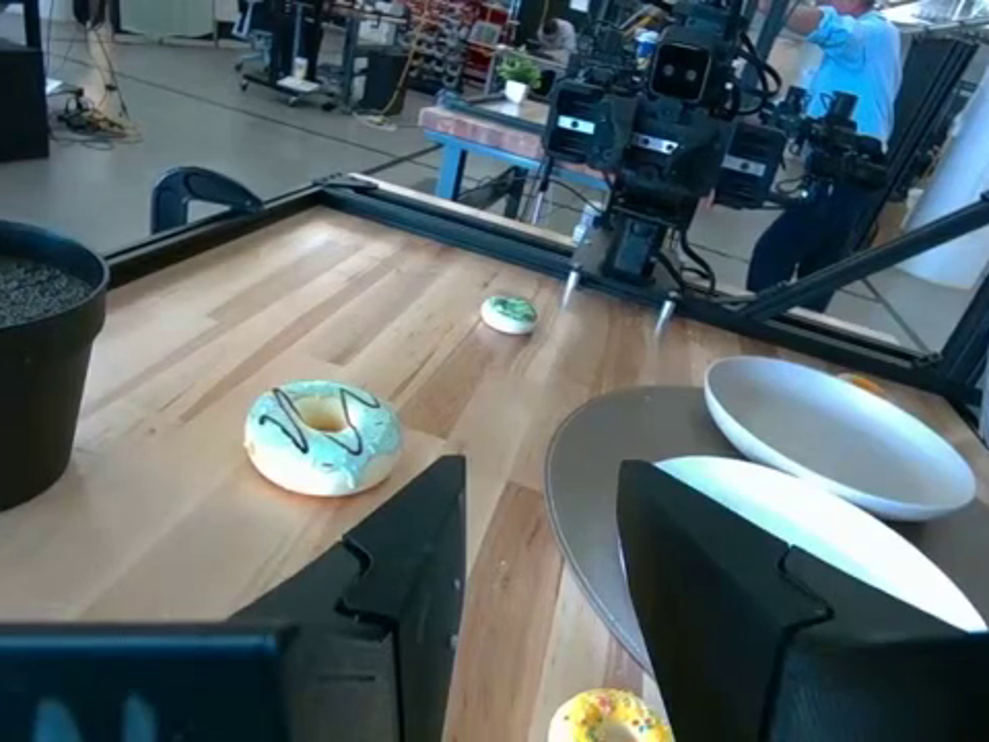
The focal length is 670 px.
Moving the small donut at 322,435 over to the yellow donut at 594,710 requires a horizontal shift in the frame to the right.
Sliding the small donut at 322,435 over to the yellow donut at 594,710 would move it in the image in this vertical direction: down.
